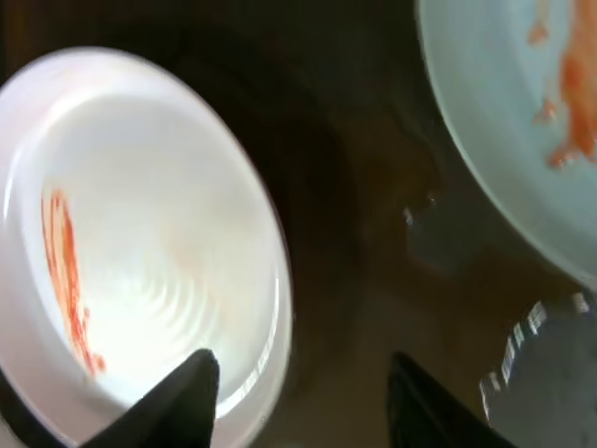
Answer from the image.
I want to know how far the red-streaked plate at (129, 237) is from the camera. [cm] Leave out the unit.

18.3

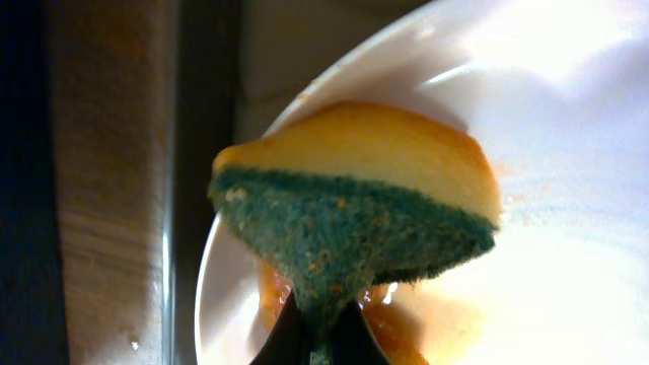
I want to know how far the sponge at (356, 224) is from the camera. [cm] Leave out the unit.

6.5

